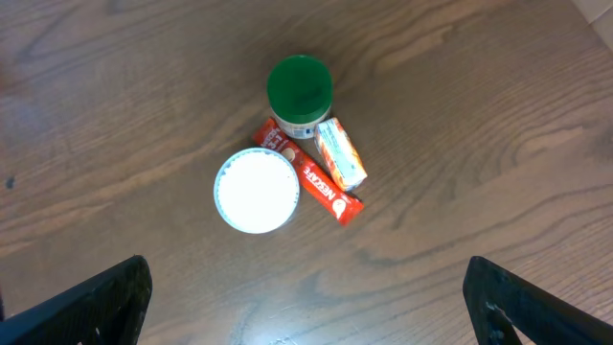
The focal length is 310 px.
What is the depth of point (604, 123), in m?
0.372
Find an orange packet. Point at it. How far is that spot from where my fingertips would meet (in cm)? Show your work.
Where the fingertips would meet: pixel (302, 285), depth: about 9.5 cm
Orange packet: pixel (343, 205), depth: about 35.3 cm
Forward = object depth - fingertip depth = 35.3 - 9.5 = 25.8 cm
Right of the fingertips: about 4.5 cm
Down from the fingertips: about 0.4 cm
Distance = sqrt(forward^2 + right^2 + down^2) = sqrt(25.8^2 + 4.5^2 + 0.4^2) = 26.2 cm
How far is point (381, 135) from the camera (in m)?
0.379
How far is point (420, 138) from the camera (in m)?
0.377
